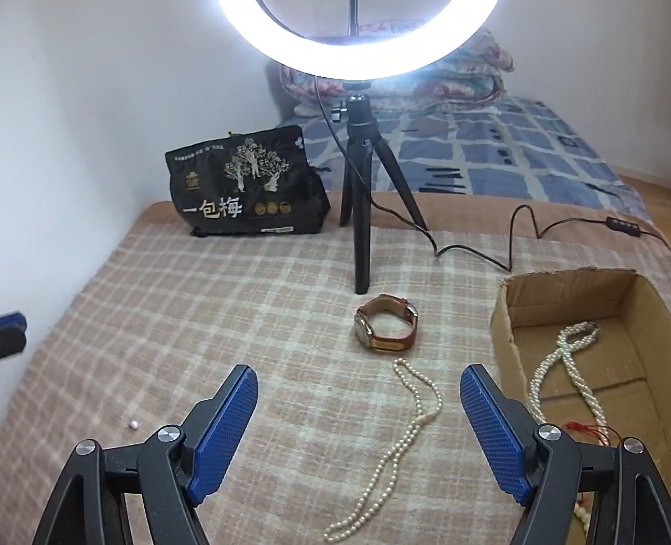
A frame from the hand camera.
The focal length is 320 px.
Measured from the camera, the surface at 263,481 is 0.20 metres away.
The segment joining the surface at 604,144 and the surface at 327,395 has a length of 1.74 metres.
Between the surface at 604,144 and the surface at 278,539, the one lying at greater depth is the surface at 604,144.
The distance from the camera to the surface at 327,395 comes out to 0.26 metres.
